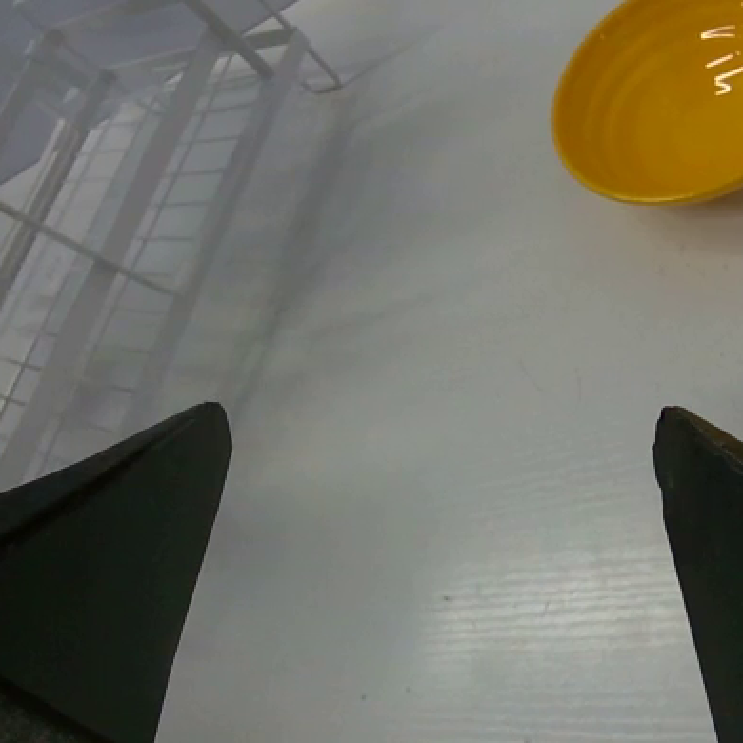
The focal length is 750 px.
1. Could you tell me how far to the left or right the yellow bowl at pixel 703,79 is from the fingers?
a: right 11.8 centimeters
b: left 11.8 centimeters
a: right 11.8 centimeters
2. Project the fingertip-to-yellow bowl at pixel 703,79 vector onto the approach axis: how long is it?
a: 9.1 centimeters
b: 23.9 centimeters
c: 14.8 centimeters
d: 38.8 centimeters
b: 23.9 centimeters
